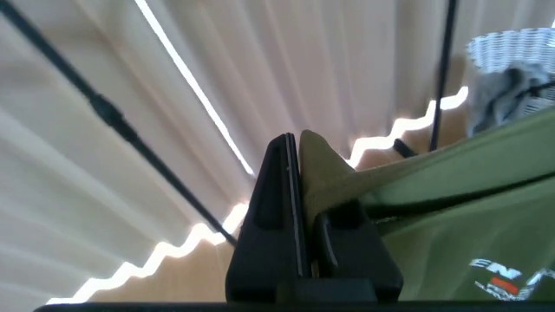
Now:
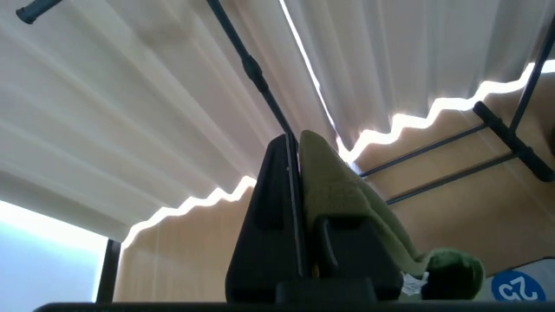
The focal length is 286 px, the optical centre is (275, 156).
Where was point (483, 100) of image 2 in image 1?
[401, 137]
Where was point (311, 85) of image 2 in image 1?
[217, 131]
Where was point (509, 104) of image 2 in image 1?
[424, 140]
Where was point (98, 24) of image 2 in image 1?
out of view
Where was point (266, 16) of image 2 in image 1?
[148, 55]
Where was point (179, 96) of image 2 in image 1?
[47, 154]
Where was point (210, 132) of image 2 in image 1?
[100, 195]
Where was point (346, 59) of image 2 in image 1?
[254, 101]
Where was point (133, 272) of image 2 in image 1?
out of view
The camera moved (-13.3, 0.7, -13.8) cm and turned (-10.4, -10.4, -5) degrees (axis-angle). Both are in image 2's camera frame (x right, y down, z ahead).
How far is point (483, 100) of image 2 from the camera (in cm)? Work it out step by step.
Same point in image 1: (401, 137)
Lens distortion: small
Without the rotation = (401, 137) rotated by (10.4, 10.4, 5) degrees = (478, 94)
Parallax in y = 94 - 100 = -6 px, too small to triangulate
Estimated depth ~ 121.6 cm
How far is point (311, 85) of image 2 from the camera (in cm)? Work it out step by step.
Same point in image 1: (217, 131)
Lens distortion: small
Without the rotation = (217, 131) rotated by (10.4, 10.4, 5) degrees = (273, 75)
Parallax in x = 273 - 311 = -38 px
Pixels from centre = 273 - 275 = -2 px
Depth = (focal length * move right - pixels from centre * move ahead) / parallax = (286 * (-13.3) - (-2) * (-13.8)) / (-38) = (-3803.8 - 27.6) / (-38) = -3831.4 / (-38) = 100.8 cm
